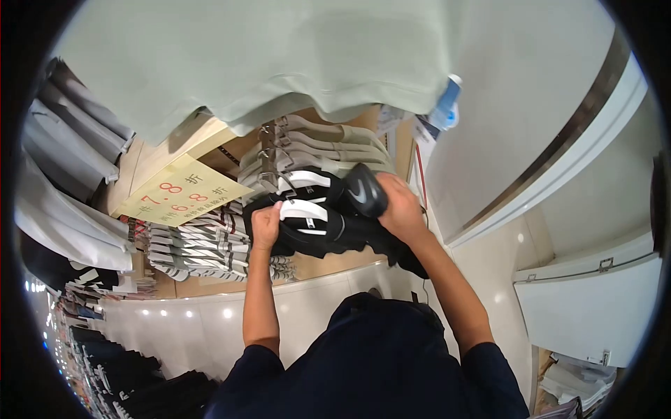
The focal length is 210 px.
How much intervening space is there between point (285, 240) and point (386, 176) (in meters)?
0.412

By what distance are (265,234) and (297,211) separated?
111mm

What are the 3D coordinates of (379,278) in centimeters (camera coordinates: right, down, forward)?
(27.9, 54.4, 148.3)

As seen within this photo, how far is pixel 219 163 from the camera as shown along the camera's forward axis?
697 millimetres

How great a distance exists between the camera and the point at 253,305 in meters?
0.421

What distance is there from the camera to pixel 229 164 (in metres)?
0.729

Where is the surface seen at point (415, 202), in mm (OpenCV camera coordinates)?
(143, -4, 396)

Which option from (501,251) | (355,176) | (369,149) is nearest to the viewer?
(355,176)

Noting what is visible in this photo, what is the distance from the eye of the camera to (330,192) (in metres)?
0.477

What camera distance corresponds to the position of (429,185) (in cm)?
152.0

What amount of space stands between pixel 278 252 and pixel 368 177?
49.2 cm

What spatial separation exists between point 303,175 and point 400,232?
0.225 m

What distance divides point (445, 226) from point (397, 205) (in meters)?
1.392

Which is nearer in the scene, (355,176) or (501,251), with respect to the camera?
(355,176)

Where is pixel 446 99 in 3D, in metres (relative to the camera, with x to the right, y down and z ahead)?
(0.097, -0.097, 0.163)

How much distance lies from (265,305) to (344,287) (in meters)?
1.197

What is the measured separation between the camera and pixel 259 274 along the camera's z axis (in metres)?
0.453

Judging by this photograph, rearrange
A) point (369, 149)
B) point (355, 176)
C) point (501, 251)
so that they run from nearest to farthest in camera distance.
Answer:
1. point (355, 176)
2. point (369, 149)
3. point (501, 251)

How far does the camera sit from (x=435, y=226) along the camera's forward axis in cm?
151.6

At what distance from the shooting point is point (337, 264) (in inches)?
59.75

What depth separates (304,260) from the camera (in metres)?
1.515

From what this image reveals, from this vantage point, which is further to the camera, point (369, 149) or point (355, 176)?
point (369, 149)
